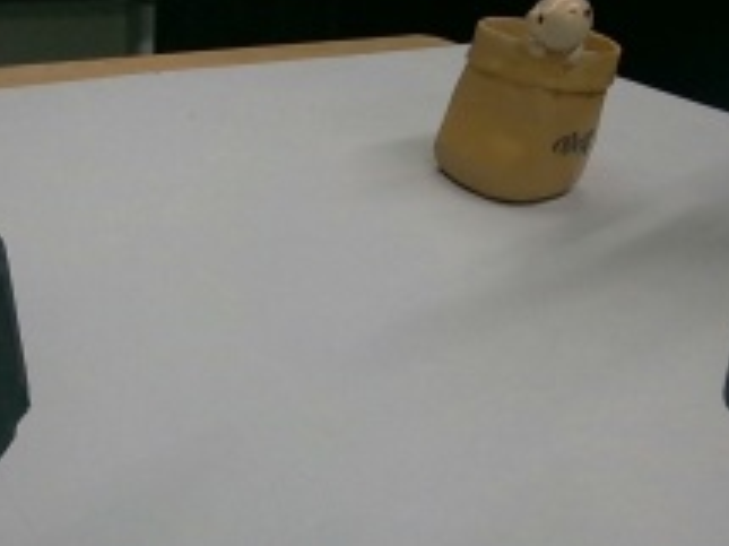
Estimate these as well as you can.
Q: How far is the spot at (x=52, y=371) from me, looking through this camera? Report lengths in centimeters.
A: 21.4 cm
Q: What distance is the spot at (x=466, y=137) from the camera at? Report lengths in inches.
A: 14.9 in
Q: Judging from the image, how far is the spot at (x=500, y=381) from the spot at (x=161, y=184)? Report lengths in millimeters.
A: 183 mm
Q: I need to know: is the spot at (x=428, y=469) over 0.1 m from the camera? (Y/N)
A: Y
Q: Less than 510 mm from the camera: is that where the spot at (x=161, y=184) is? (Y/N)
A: Y
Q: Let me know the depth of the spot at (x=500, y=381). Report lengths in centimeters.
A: 25.0 cm
